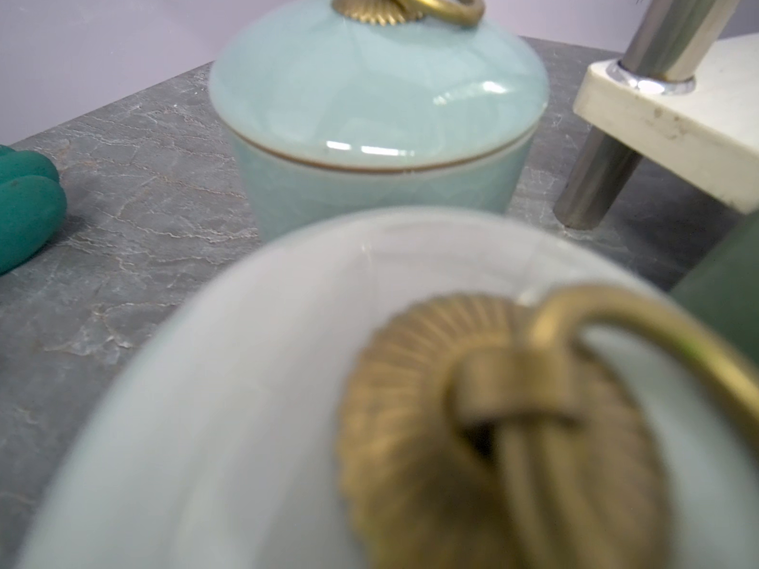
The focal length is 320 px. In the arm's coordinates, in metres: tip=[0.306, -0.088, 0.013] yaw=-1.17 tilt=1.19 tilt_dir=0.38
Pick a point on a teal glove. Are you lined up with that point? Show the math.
Teal glove: at (9, 196)
Going straight down, the gripper lands at: (380, 466)
Error right in the picture ~ -0.165 m
Error up in the picture ~ 0.094 m
Picture right, in the arm's axes = (cos(yaw), sin(yaw)) = (cos(-1.17), sin(-1.17)) = (0.390, -0.921)
Picture up, in the arm's axes = (-sin(yaw), cos(yaw)) = (0.921, 0.390)
Move = error right * picture right + error up * picture up = -0.165 * (0.390, -0.921) + 0.094 * (0.921, 0.390) = (0.022, 0.189) m
New position = tip + move = (0.306, -0.088) + (0.022, 0.189) = (0.328, 0.101) m
Distance to move = sqrt(0.022**2 + 0.189**2) = 0.190 m
Lined up (within 0.02 m)? 0.190 >= 0.02, so no
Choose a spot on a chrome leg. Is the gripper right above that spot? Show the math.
Chrome leg: at (682, 25)
Going straight down, the gripper lands at: (380, 466)
Error right in the picture ~ 0.098 m
Error up in the picture ~ 0.108 m
Picture right, in the arm's axes = (cos(yaw), sin(yaw)) = (cos(-1.17), sin(-1.17)) = (0.390, -0.921)
Picture up, in the arm's axes = (-sin(yaw), cos(yaw)) = (0.921, 0.390)
Move = error right * picture right + error up * picture up = 0.098 * (0.390, -0.921) + 0.108 * (0.921, 0.390) = (0.138, -0.048) m
New position = tip + move = (0.306, -0.088) + (0.138, -0.048) = (0.444, -0.136) m
Distance to move = sqrt(0.138**2 + (-0.048)**2) = 0.146 m
Lined up (within 0.02 m)? 0.146 >= 0.02, so no
